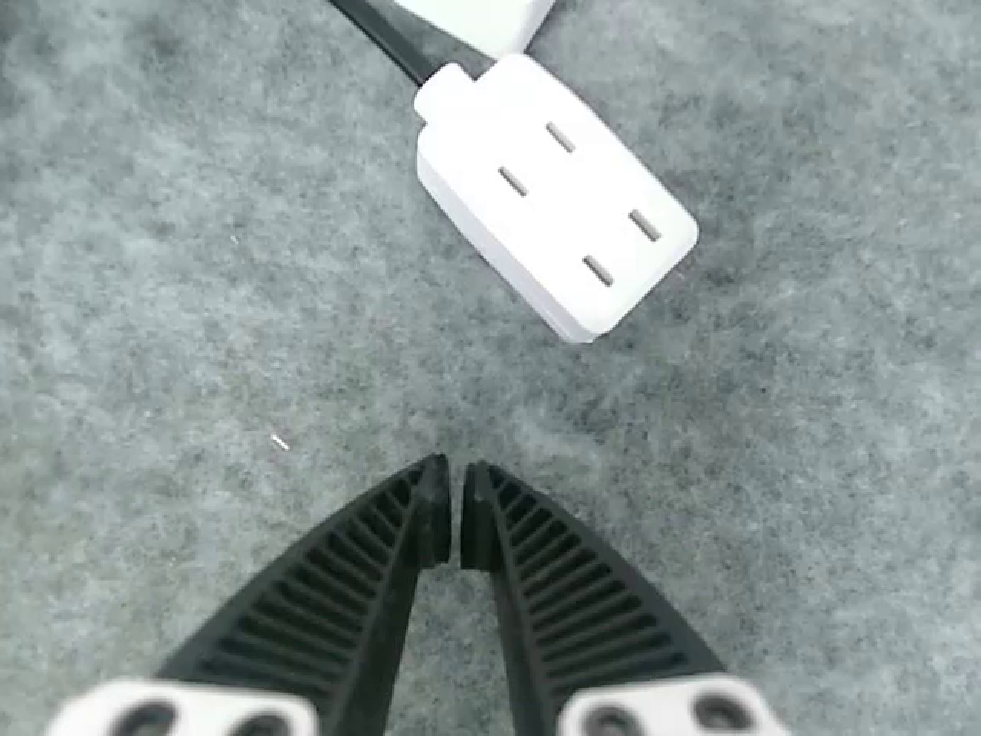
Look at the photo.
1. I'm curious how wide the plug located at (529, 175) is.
1.3 in.
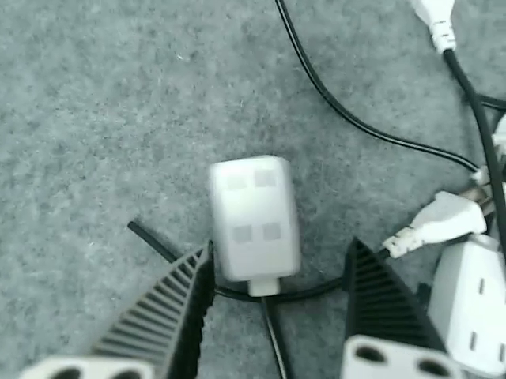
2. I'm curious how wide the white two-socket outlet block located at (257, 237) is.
1.3 in.
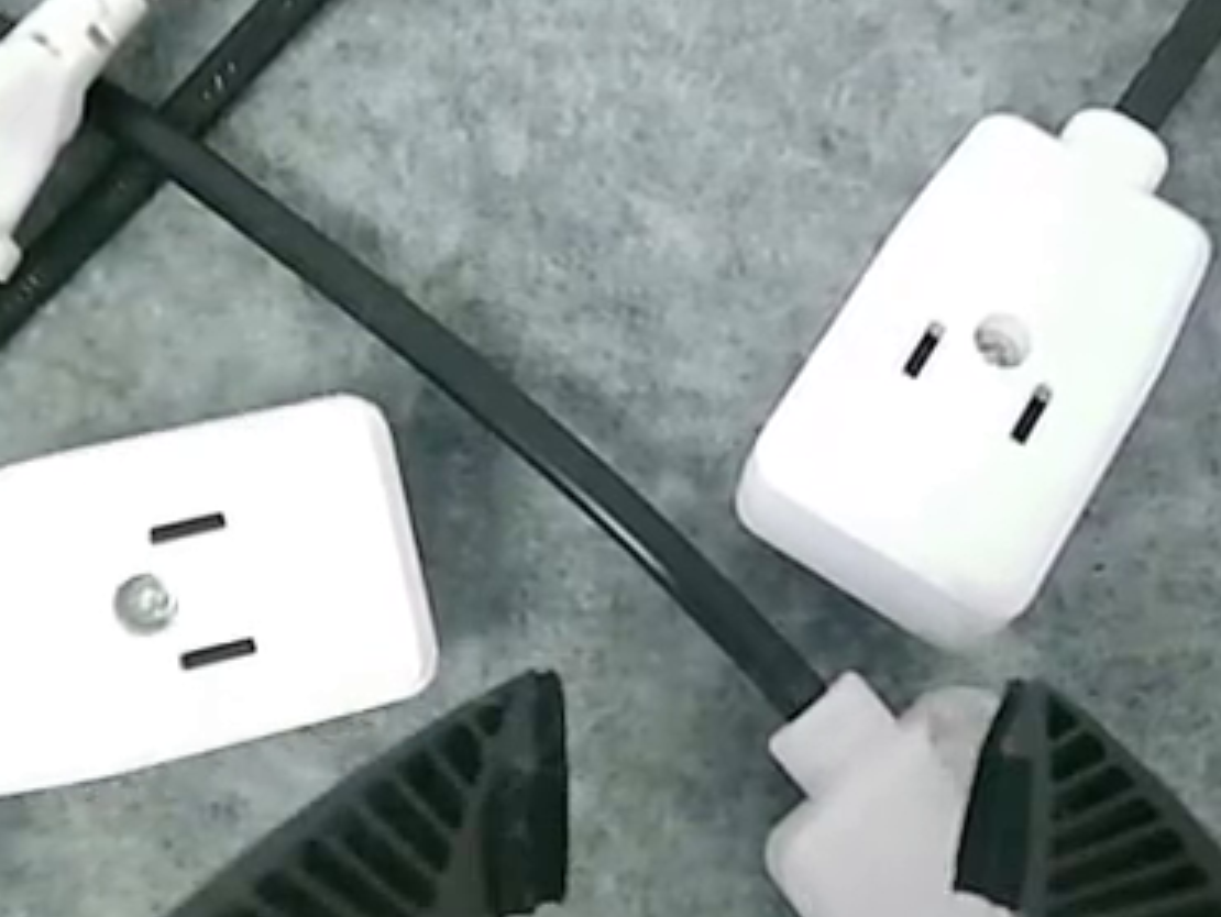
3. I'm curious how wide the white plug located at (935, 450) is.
1.2 in.
